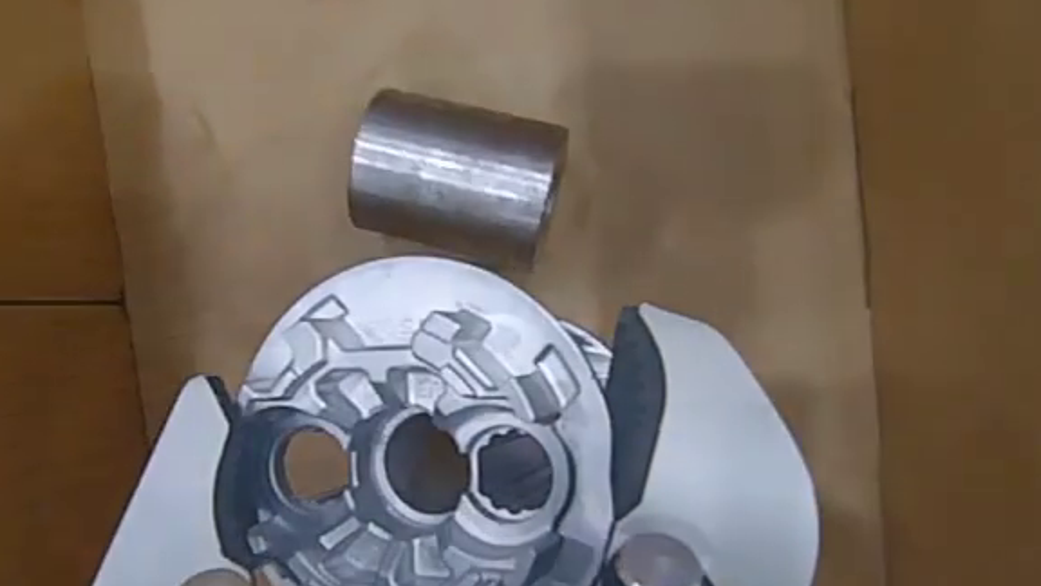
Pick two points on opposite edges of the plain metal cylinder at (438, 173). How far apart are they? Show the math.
Actual size: about 5.1 cm
Edges: (352, 153), (556, 202)
Size in the image = sqrt((556 - 352)^2 + (202 - 153)^2) = 210 px
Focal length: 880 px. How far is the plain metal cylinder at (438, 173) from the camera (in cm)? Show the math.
Distance = focal length * actual size / size in the image = 880 * 5.1 / 210 = 21.4 cm
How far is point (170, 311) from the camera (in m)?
0.266
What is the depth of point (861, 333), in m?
0.234
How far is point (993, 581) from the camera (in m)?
0.179
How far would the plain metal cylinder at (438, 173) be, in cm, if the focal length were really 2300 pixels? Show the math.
Distance = focal length * actual size / size in the image = 2300 * 5.1 / 210 = 55.9 cm
